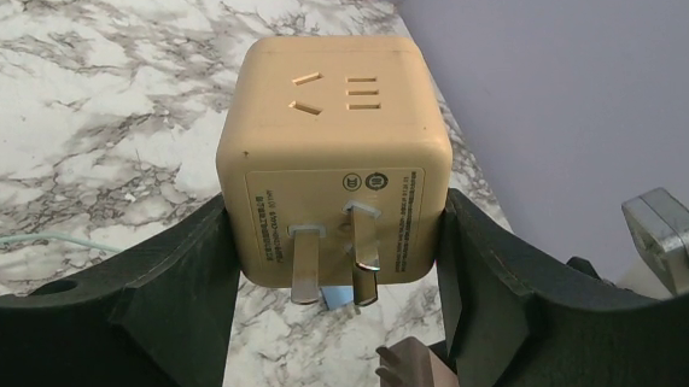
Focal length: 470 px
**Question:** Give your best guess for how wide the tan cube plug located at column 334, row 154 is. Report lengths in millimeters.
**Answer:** 54 mm

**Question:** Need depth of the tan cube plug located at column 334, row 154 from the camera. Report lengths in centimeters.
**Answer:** 10.7 cm

